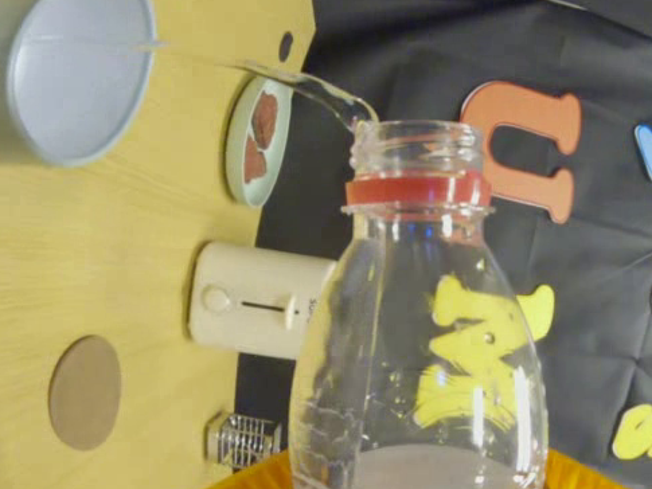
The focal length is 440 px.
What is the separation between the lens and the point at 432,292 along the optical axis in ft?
0.258

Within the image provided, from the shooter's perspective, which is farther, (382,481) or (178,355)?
(178,355)

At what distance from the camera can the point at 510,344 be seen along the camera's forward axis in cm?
7.7

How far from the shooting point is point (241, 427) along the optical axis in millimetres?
590

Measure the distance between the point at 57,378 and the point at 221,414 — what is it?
0.454 m

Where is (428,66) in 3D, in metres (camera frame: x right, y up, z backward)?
(0.198, 0.443, -0.859)

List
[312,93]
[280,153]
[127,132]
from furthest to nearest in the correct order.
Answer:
[312,93]
[280,153]
[127,132]

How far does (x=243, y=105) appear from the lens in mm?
505

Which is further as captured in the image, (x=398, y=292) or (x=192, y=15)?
(x=192, y=15)

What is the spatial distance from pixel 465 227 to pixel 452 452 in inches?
1.98

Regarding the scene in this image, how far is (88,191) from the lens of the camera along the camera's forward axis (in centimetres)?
26.9

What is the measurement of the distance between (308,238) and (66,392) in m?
0.614

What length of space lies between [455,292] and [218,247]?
1.428 feet

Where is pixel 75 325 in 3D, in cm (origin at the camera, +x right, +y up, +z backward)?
(-18.0, -5.9, -27.1)

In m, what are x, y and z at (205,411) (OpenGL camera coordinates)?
(-0.183, -0.264, -0.572)

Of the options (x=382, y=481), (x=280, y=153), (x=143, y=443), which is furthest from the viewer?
(x=280, y=153)

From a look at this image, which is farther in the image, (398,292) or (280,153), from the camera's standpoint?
(280,153)

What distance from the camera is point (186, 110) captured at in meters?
0.391

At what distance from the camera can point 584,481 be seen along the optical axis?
8.0cm

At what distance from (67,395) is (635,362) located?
1145 mm

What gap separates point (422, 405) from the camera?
74mm

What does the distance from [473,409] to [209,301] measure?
0.429m

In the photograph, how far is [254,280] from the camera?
1.532ft
